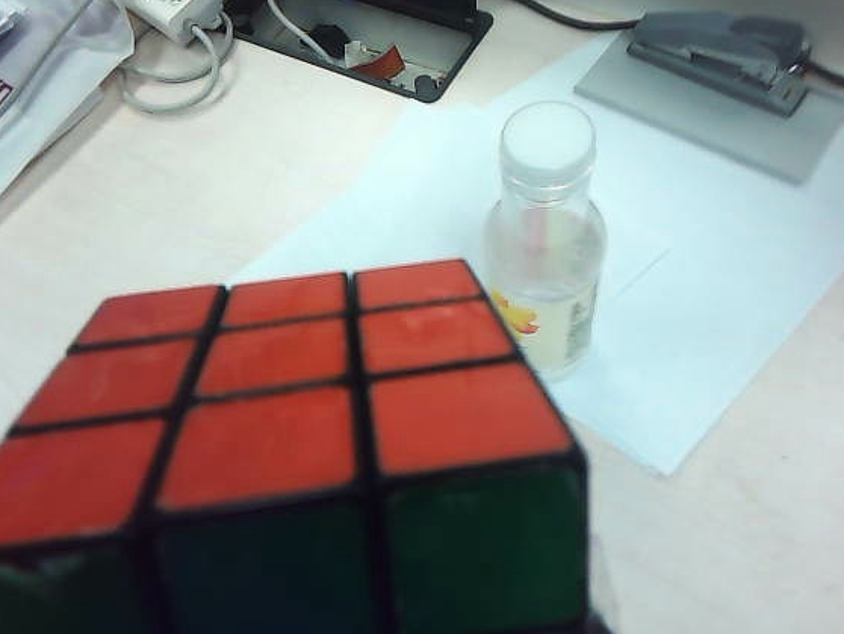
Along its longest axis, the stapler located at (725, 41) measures 0.12 m.
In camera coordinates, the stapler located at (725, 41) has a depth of 0.51 m.
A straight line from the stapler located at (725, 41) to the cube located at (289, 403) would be 0.54 m long.
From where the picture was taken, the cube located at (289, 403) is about 0.08 m away.
